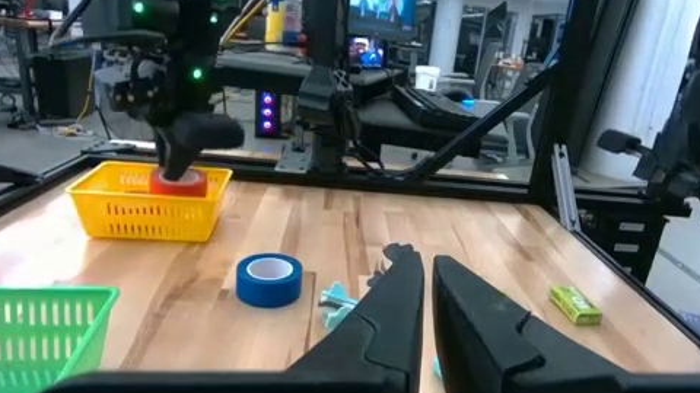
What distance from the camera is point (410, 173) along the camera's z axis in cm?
90.8

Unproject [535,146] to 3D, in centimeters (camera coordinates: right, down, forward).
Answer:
(33.9, -9.2, 83.6)

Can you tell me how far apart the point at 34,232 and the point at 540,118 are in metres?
0.785

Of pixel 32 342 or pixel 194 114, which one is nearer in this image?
pixel 32 342

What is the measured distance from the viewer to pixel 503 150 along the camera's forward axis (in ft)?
3.446

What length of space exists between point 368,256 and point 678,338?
1.219ft

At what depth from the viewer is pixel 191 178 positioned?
0.635 meters

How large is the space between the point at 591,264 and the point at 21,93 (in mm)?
4177

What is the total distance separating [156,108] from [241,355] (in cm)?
26.4

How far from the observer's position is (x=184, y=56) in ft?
1.591

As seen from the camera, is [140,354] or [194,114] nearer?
[140,354]

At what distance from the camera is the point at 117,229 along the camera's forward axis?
0.612 metres

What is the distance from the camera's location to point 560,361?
0.059m

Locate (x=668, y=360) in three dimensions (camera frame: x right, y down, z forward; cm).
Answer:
(31.6, 16.3, 44.3)

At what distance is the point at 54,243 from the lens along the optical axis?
1.962ft

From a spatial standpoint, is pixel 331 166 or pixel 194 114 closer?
pixel 194 114

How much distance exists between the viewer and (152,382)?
0.036 meters

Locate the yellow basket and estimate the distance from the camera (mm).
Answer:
(149,203), 603 mm
